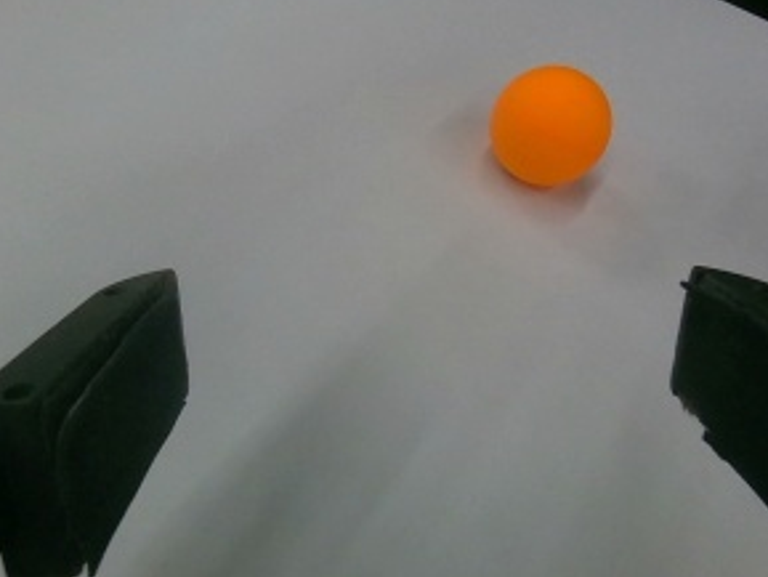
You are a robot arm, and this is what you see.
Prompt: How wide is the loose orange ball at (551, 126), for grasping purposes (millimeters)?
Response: 38 mm

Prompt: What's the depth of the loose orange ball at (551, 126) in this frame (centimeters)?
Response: 18.1 cm

